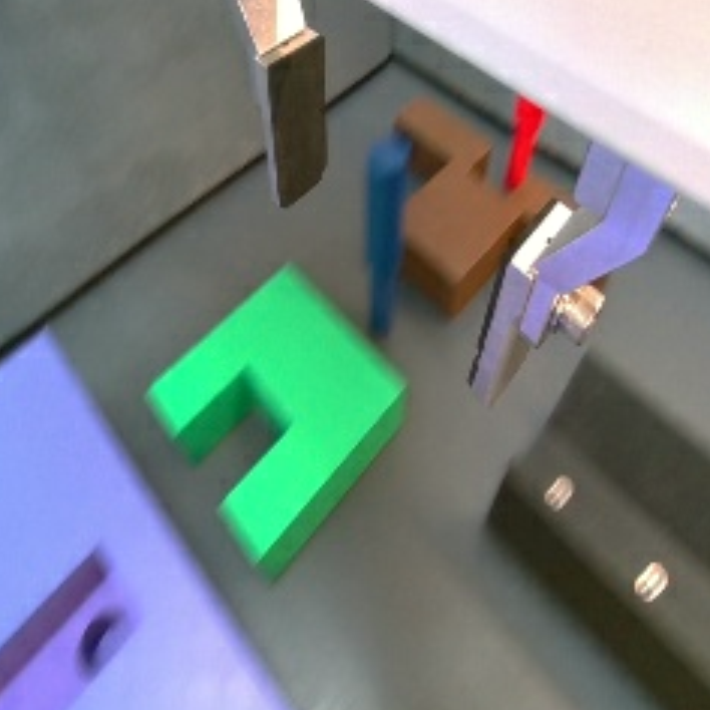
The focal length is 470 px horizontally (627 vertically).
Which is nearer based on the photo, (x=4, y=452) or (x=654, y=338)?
(x=4, y=452)

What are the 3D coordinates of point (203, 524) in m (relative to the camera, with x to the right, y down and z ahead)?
(-0.081, 0.069, 0.252)

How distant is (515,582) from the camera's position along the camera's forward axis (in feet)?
0.776

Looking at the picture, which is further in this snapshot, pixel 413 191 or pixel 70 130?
pixel 413 191

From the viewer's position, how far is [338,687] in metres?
0.215

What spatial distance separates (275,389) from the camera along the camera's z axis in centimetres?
25.5

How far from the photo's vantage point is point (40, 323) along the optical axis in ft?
1.036

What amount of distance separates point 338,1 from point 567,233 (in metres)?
0.387

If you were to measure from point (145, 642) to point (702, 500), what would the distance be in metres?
0.258

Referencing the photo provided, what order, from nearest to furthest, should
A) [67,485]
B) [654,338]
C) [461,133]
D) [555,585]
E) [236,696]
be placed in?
[236,696], [67,485], [555,585], [654,338], [461,133]

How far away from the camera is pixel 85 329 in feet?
1.032

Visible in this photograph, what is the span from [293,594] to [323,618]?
0.018 m

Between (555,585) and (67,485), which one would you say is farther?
(555,585)

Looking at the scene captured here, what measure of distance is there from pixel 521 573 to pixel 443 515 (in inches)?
1.74

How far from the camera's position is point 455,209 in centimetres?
31.9

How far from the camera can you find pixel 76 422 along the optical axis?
0.218 m

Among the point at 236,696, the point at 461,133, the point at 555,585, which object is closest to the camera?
the point at 236,696

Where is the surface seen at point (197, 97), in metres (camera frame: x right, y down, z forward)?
(-0.120, -0.146, 0.357)

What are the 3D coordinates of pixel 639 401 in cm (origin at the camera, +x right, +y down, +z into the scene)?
(14.8, 1.8, 24.3)

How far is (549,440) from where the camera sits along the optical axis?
0.266 metres

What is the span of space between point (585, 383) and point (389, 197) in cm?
13.1

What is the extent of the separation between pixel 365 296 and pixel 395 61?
23.5cm

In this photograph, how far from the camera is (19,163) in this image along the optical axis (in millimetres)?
300
